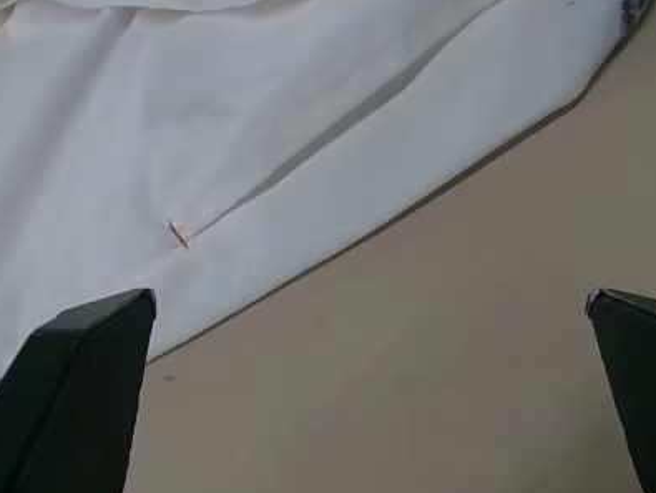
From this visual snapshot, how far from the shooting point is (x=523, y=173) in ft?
0.58

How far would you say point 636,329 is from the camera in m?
0.09

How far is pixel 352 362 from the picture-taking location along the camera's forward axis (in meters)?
0.17

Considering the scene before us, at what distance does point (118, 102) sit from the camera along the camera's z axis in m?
0.26

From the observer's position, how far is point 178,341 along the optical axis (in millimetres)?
198

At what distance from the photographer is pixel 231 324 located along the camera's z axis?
19.4 centimetres

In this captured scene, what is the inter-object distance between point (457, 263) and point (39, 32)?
270 millimetres

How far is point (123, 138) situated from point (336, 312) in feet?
0.40

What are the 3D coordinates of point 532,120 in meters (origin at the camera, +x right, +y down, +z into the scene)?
(0.056, -0.035, 0.183)

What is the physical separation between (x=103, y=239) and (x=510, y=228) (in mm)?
140

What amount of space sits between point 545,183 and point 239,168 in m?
0.10

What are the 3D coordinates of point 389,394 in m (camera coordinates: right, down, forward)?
(0.015, 0.037, 0.160)

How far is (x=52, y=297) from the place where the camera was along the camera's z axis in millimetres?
231

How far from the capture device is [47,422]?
6.3cm

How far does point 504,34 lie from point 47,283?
17.8 centimetres

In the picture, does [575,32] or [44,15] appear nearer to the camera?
[575,32]

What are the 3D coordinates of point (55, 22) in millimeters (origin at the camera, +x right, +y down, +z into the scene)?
(-138, -114, 331)

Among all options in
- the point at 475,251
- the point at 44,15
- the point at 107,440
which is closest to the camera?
the point at 107,440

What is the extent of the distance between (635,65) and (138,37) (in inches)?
7.89

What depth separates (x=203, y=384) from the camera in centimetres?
18.7

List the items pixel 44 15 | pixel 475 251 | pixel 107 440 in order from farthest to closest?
1. pixel 44 15
2. pixel 475 251
3. pixel 107 440

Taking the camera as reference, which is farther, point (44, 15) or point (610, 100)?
point (44, 15)

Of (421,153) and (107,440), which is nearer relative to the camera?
(107,440)
